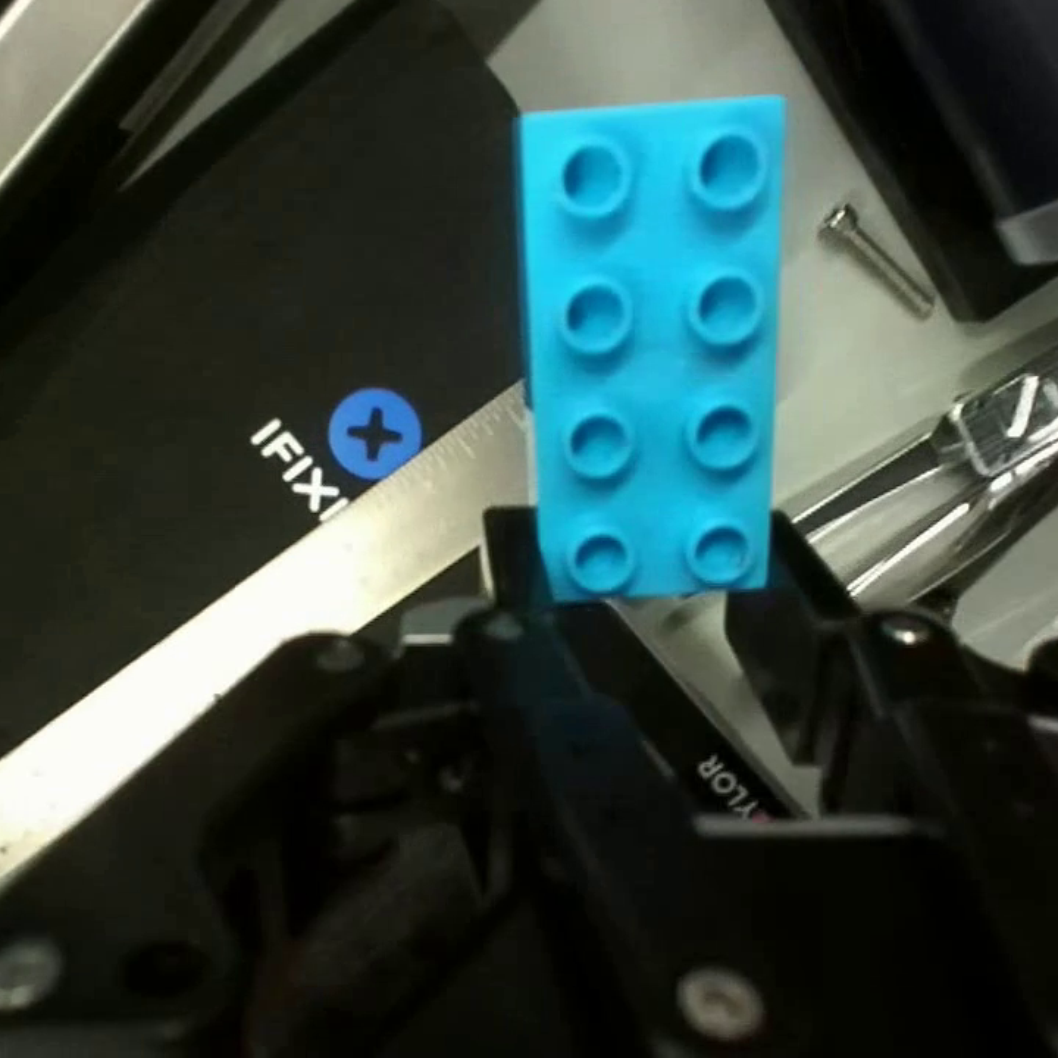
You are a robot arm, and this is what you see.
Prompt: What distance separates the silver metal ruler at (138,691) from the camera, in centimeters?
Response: ~27.3 centimeters

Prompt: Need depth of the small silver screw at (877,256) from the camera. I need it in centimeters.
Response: ~25.5 centimeters

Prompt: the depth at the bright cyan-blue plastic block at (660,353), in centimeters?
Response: ~14.0 centimeters

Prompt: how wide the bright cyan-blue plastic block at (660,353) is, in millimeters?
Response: ~32 millimeters

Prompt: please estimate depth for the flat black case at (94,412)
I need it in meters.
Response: ~0.268 meters

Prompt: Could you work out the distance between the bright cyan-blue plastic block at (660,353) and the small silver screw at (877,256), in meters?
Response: ~0.143 meters

